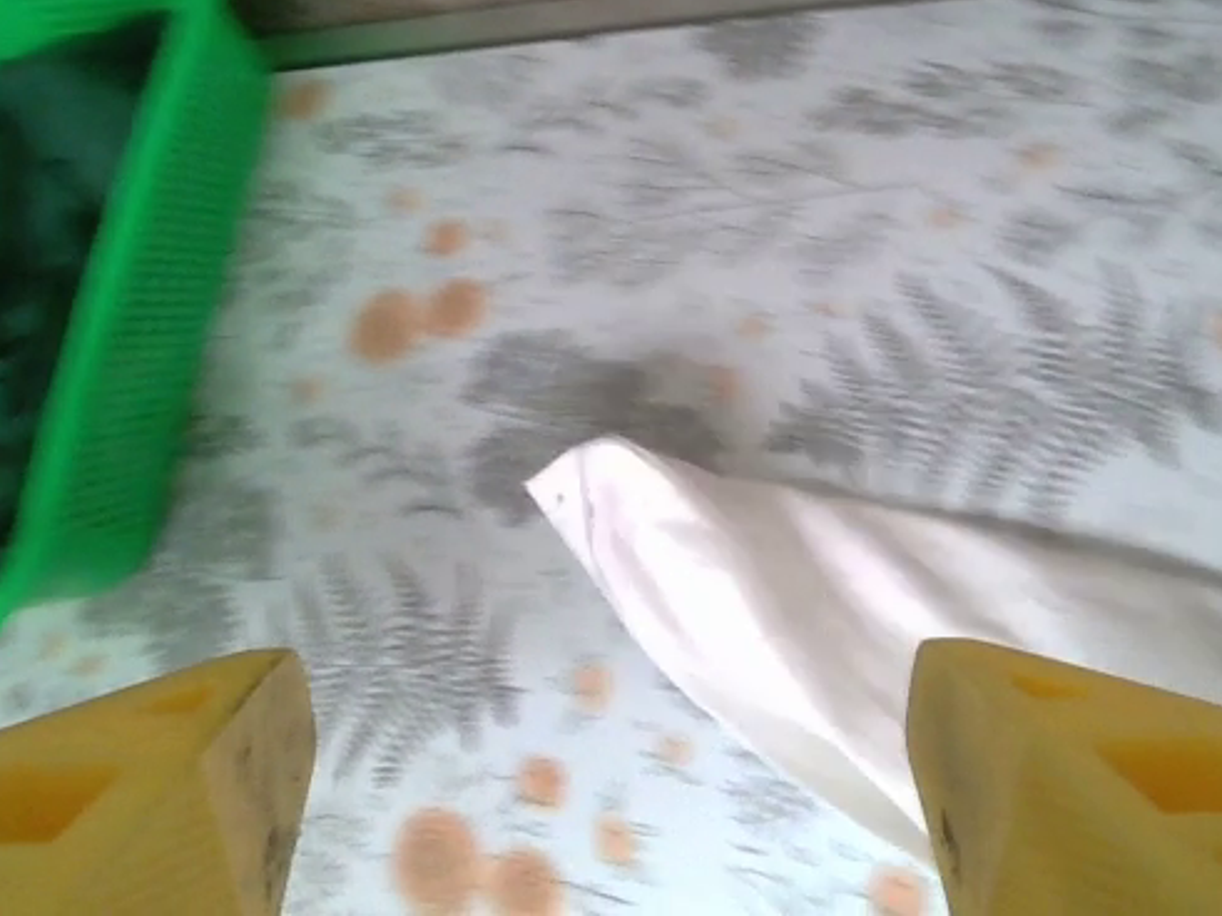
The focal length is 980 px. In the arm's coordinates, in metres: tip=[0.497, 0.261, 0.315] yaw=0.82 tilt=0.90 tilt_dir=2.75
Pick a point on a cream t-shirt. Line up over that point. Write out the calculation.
Cream t-shirt: pixel (790, 621)
Where the gripper would land: (936, 696)
Offset right in the image ≈ -0.042 m
Offset up in the image ≈ 0.025 m
Image right, in the arm's axes = (cos(yaw), sin(yaw)) = (cos(0.82), sin(0.82)) = (0.682, 0.731)
Image up, in the arm's axes = (-sin(yaw), cos(yaw)) = (-0.731, 0.682)
Move = offset right × image right + offset up × image up = -0.042 × (0.682, 0.731) + 0.025 × (-0.731, 0.682) = (-0.047, -0.014) m
Target = tip + move = (0.497, 0.261) + (-0.047, -0.014) = (0.450, 0.247) m
Distance to move = √((-0.047)² + (-0.014)²) = 0.049 m
Lined up to begin with (within 0.02 m)? 0.049 ≥ 0.02, so no
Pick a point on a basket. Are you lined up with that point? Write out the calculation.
Basket: pixel (170, 220)
Where the gripper would land: (936, 696)
Offset right in the image ≈ -0.313 m
Offset up in the image ≈ 0.221 m
Image right, in the arm's axes = (cos(yaw), sin(yaw)) = (cos(0.82), sin(0.82)) = (0.682, 0.731)
Image up, in the arm's axes = (-sin(yaw), cos(yaw)) = (-0.731, 0.682)
Move = offset right × image right + offset up × image up = -0.313 × (0.682, 0.731) + 0.221 × (-0.731, 0.682) = (-0.375, -0.078) m
Target = tip + move = (0.497, 0.261) + (-0.375, -0.078) = (0.122, 0.183) m
Distance to move = √((-0.375)² + (-0.078)²) = 0.383 m
Lined up (within 0.02 m)? 0.383 ≥ 0.02, so no
